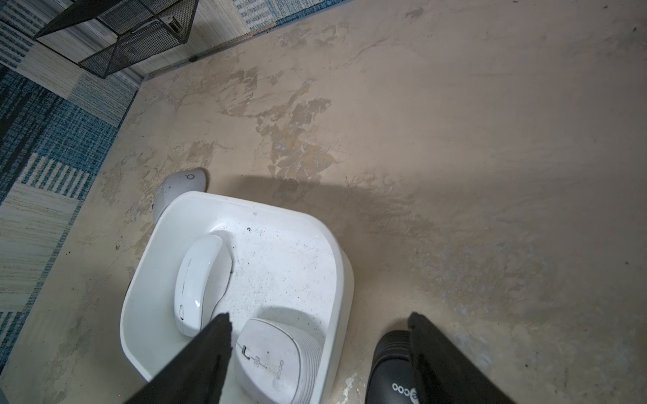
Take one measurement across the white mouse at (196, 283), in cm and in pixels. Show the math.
True size ≈ 5.9 cm
Opposite edges: (177, 277), (224, 293)
Size in the image = √((224 − 177)² + (293 − 277)²) = 50 px
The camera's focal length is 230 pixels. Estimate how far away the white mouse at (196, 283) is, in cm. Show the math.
Distance = focal length × true size ÷ size in the image = 230 × 5.9 ÷ 50 = 27.1 cm
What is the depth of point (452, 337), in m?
0.175
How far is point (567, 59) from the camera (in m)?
0.203
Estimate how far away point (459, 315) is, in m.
0.177
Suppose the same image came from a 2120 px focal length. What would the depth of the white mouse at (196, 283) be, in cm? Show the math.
Distance = focal length × true size ÷ size in the image = 2120 × 5.9 ÷ 50 = 250.2 cm
